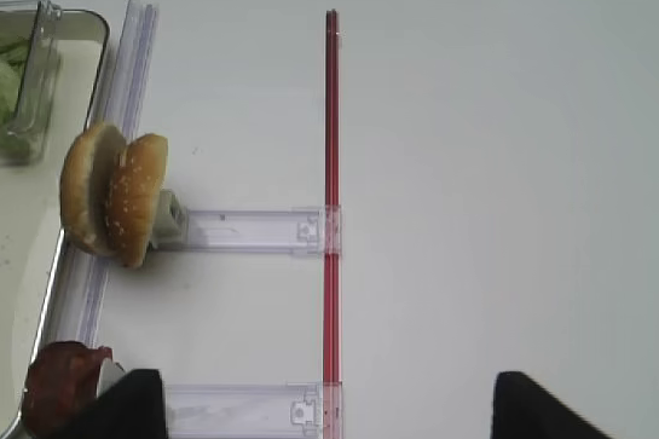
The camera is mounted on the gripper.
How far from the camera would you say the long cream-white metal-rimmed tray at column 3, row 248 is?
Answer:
42.6 cm
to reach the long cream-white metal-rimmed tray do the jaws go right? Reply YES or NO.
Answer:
NO
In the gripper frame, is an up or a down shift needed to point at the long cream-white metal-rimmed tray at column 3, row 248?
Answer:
down
